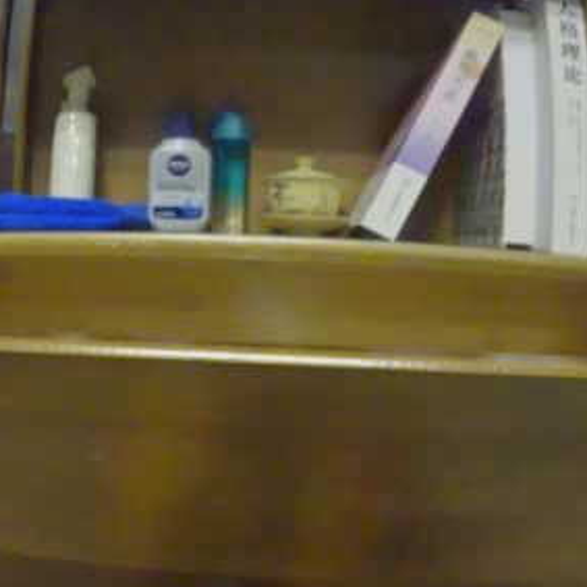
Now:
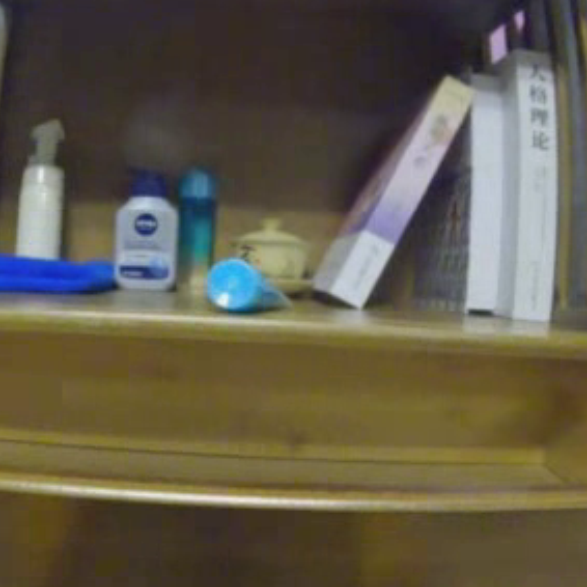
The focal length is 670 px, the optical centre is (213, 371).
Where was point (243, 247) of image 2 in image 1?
[276, 185]
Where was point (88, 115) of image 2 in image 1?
[118, 64]
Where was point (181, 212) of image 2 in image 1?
[214, 153]
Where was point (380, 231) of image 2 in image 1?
[412, 163]
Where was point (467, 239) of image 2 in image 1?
[502, 173]
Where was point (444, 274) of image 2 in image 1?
[481, 212]
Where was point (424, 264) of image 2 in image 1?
[461, 204]
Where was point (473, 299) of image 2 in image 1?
[510, 234]
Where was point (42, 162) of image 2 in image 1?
[74, 109]
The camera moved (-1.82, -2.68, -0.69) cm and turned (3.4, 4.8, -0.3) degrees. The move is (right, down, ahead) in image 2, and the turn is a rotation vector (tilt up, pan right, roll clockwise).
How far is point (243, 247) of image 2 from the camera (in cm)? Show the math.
Match in image 1: (276, 185)
Lens distortion: too large to triangulate
Depth by eye ≈ 62.5 cm
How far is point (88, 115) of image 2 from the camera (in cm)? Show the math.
Match in image 1: (118, 64)
Lens distortion: too large to triangulate
Depth by eye ≈ 66.8 cm
